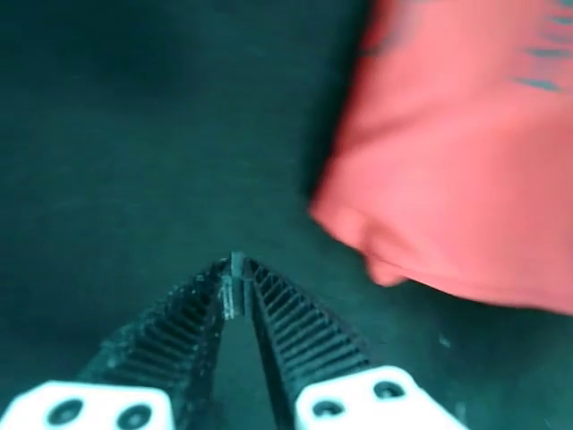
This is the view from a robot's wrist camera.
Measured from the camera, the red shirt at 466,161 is 8 inches away.
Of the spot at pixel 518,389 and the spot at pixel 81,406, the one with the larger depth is the spot at pixel 518,389.
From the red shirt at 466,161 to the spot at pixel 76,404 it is 7 inches.
